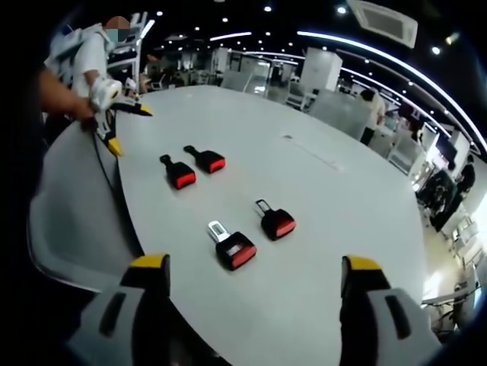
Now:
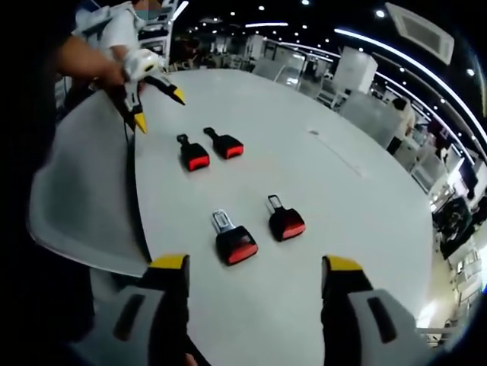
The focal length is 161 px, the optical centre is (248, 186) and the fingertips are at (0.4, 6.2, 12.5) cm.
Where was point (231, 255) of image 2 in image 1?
[233, 259]
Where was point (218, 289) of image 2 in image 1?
[226, 293]
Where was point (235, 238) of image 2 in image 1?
[233, 243]
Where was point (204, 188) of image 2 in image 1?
[194, 204]
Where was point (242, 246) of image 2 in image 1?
[241, 250]
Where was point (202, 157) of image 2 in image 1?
[188, 174]
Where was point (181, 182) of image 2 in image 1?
[171, 201]
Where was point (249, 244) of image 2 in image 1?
[247, 247]
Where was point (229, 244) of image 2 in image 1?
[229, 250]
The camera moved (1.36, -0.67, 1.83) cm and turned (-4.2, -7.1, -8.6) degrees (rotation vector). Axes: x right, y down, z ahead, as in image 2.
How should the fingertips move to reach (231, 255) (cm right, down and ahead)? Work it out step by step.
In image 1: (233, 259)
Lens distortion: too large to triangulate
Depth by eye ~ 19.8 cm
Right of the camera ~ -2.3 cm
Down from the camera ~ 9.0 cm
From the fingertips = (right, down, depth) - fingertips = (-2.3, 9.0, 19.8) - (0.4, 6.2, 12.5) = (-2.7, 2.8, 7.3) cm
Is that point where the fingertips would close? no
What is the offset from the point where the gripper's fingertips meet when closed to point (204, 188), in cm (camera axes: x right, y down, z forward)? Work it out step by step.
In image 1: (194, 204)
Lens distortion: too large to triangulate
Depth by eye ~ 29.3 cm
Right of the camera ~ -8.4 cm
Down from the camera ~ 0.4 cm
From the fingertips = (right, down, depth) - fingertips = (-8.4, 0.4, 29.3) - (0.4, 6.2, 12.5) = (-8.8, -5.8, 16.8) cm
Is that point where the fingertips would close? no
